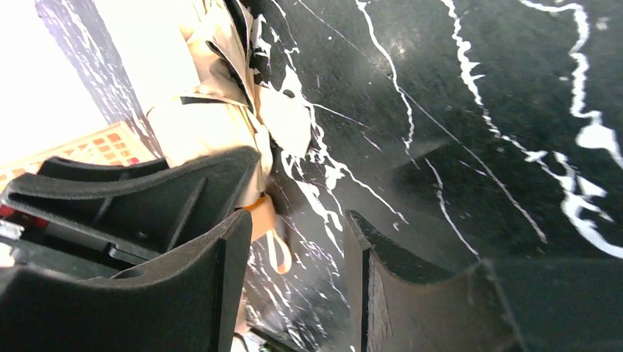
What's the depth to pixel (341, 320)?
26 cm

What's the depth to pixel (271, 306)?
40 cm

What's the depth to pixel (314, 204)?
20 cm

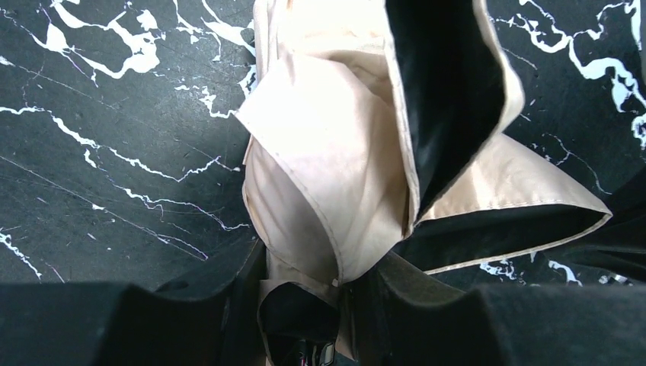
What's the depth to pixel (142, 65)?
13 cm

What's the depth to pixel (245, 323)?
8 cm

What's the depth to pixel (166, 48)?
14 cm

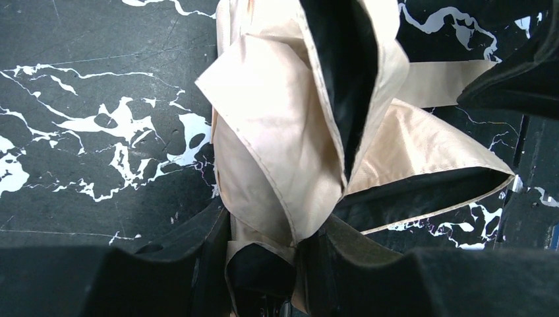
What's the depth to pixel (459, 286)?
3 cm

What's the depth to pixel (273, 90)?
8 cm

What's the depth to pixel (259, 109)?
8 cm

